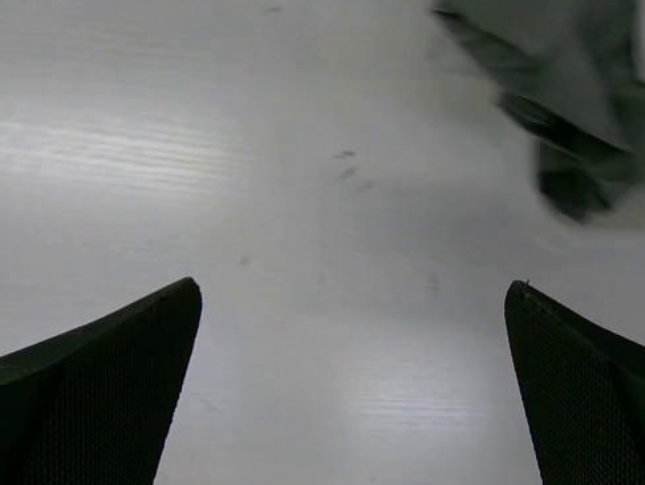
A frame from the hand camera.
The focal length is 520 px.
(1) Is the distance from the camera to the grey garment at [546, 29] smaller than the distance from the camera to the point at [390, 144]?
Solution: yep
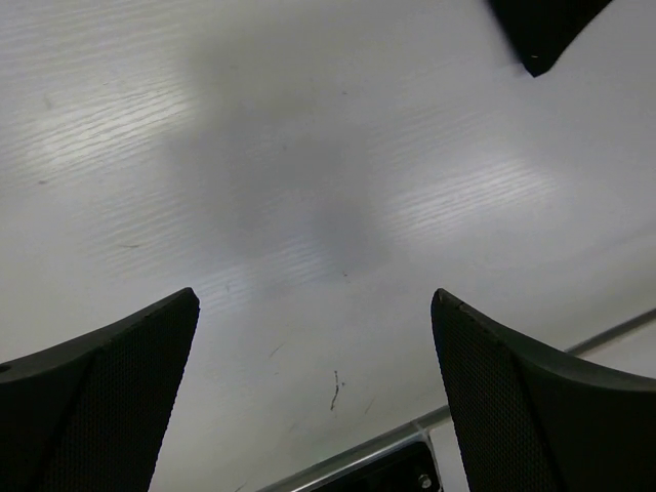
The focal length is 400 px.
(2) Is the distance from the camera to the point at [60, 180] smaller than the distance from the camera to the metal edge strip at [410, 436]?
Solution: yep
